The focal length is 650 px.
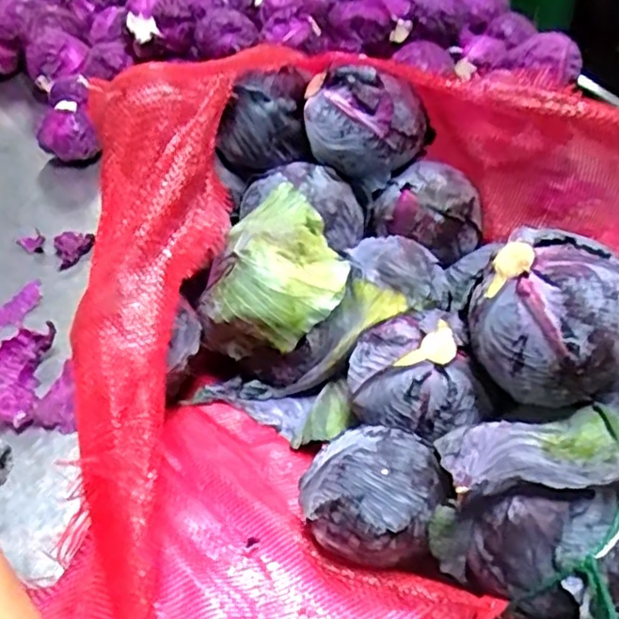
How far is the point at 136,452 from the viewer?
20.54 inches

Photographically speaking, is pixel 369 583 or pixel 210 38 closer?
pixel 369 583

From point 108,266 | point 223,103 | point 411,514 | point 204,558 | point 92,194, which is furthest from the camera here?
point 92,194

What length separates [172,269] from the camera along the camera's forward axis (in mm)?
641

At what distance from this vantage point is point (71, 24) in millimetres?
1256

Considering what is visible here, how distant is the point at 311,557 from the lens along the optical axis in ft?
1.79

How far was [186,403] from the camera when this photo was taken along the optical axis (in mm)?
678

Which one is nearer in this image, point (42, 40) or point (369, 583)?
point (369, 583)

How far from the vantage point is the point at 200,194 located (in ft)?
2.25

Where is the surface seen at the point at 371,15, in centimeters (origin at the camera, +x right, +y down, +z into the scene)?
(10.4, -49.5, 109.6)

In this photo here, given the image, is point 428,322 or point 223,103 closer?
point 428,322

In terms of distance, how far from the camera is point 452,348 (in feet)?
1.85

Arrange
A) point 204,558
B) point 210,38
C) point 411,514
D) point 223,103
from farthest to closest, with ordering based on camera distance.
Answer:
1. point 210,38
2. point 223,103
3. point 204,558
4. point 411,514

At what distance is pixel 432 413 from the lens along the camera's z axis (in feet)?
1.85

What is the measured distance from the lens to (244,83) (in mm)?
749

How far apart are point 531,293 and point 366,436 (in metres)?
0.17

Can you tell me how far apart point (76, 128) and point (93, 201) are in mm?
123

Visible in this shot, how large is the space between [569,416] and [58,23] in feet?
3.82

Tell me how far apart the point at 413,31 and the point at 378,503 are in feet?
2.90

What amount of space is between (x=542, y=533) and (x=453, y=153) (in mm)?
474

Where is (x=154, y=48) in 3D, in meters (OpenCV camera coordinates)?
(-0.260, -0.439, 1.094)

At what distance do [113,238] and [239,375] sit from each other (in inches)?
7.47

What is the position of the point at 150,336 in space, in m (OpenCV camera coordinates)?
(-0.149, 0.025, 0.609)
